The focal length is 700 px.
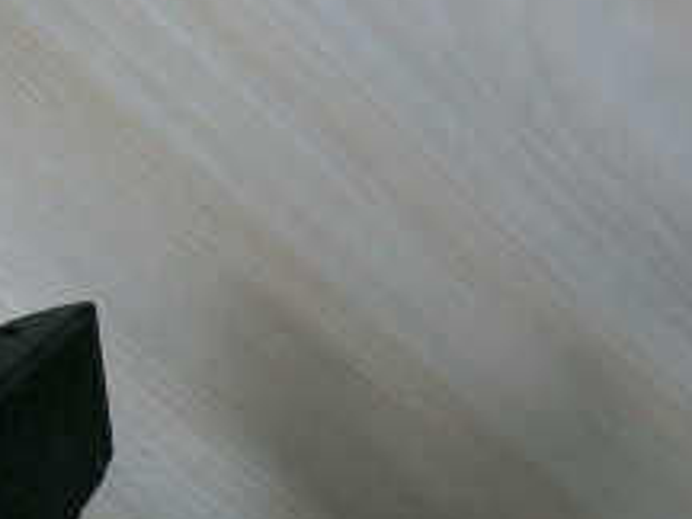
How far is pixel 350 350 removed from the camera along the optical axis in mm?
123

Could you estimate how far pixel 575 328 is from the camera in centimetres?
12.2

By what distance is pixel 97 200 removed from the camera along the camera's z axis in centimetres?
12.6

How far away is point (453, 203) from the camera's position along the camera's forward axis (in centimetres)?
12.4

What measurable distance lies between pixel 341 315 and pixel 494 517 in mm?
45

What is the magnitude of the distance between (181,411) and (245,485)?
0.057 feet

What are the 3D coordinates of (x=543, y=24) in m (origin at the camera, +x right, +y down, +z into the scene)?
(0.036, -0.042, 0.125)

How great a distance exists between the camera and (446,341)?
4.84 inches

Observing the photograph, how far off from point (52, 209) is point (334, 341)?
55mm

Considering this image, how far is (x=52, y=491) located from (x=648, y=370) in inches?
3.83

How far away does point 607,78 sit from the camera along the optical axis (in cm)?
12.4

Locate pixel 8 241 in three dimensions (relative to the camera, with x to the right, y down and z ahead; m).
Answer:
(-0.060, -0.003, 0.127)

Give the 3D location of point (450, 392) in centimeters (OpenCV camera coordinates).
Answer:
(1.9, 2.4, 12.2)

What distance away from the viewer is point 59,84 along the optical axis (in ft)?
0.418

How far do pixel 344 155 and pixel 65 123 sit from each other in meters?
0.050

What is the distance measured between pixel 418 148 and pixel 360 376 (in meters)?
0.042

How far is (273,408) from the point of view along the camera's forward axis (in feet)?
0.405

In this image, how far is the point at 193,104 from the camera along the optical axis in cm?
12.6
